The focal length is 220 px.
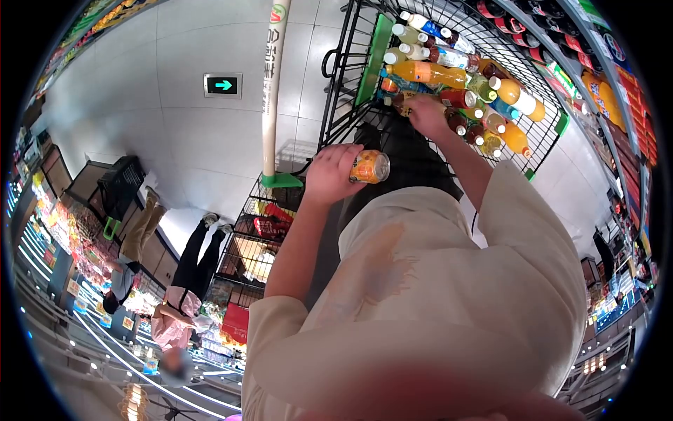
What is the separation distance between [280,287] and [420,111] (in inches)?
20.97

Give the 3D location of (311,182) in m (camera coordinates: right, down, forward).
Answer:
(-0.054, -0.066, 0.434)

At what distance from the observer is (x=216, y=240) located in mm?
2096

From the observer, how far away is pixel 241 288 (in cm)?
155.3

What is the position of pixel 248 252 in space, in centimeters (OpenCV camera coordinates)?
(-51.4, 21.7, 115.4)

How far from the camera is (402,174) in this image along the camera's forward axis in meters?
0.584

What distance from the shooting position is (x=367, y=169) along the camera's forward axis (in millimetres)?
381

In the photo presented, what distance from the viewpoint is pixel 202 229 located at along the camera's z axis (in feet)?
6.602

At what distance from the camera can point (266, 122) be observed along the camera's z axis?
0.331 m

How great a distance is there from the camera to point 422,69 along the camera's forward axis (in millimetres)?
491

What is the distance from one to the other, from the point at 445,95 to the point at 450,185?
305 mm

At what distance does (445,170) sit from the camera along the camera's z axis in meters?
0.555

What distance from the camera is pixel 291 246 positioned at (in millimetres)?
412

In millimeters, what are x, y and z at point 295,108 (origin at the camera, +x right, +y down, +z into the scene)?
(-264, -664, 1217)
